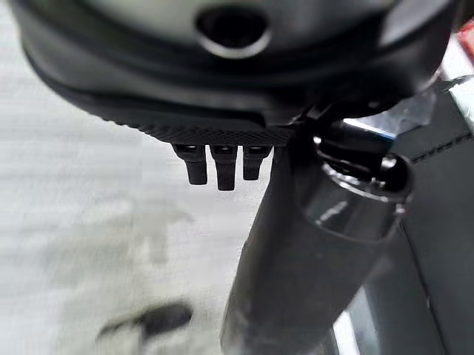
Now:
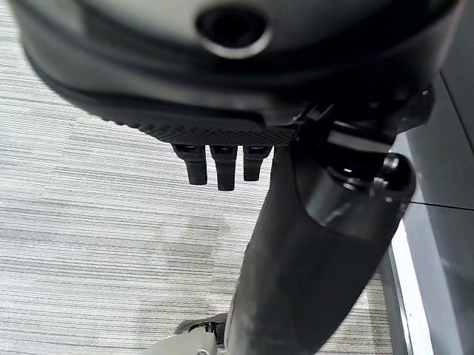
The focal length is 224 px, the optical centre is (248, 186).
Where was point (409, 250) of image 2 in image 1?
hidden
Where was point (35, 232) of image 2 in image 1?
out of view
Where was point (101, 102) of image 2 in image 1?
on the gripper
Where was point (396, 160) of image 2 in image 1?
on the gripper
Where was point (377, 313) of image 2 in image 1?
hidden
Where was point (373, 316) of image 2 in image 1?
hidden
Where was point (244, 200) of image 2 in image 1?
[155, 190]
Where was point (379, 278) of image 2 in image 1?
hidden
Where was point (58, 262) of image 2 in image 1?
out of view
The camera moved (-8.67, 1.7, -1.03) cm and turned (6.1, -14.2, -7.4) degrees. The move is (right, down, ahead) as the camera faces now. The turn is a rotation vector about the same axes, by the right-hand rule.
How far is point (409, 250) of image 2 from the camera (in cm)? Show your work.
Same point in image 1: hidden, so can't triangulate
Depth ≈ 50.4 cm
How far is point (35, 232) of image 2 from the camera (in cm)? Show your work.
Same point in image 1: out of view, so can't triangulate
Depth ≈ 53.5 cm
